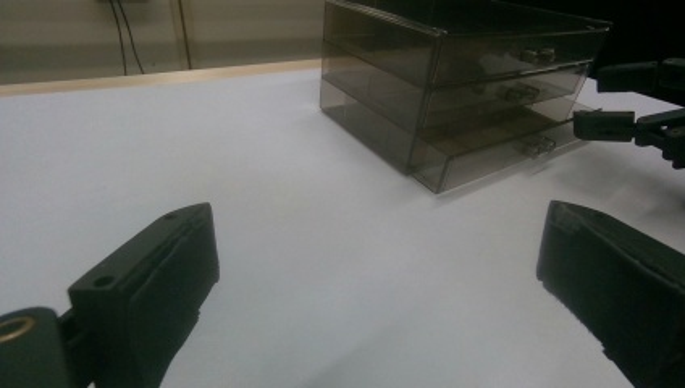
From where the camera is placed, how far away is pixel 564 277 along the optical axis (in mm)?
86

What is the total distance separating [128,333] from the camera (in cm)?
5.5

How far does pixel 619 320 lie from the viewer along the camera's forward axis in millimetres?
72

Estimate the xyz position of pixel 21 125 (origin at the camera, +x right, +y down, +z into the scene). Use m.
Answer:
(-0.254, -0.055, 0.276)

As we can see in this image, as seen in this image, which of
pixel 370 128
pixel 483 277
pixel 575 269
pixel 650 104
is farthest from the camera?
pixel 650 104

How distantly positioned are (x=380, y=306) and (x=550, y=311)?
0.299 feet

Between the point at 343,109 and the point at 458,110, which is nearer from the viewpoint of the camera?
the point at 458,110

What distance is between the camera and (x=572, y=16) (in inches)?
13.06

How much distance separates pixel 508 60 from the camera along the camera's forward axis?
0.263 m

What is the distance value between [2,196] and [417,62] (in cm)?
27.3

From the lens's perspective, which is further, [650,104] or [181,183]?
[650,104]

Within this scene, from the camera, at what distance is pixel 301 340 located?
0.159 meters

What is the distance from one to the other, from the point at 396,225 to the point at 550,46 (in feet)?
0.663

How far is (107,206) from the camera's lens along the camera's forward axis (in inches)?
8.43

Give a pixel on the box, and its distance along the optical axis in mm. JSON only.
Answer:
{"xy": [461, 81], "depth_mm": 246}

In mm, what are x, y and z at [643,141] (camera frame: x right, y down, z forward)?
(234, -41, 271)

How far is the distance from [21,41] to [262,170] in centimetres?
121.9

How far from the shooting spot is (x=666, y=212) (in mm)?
269
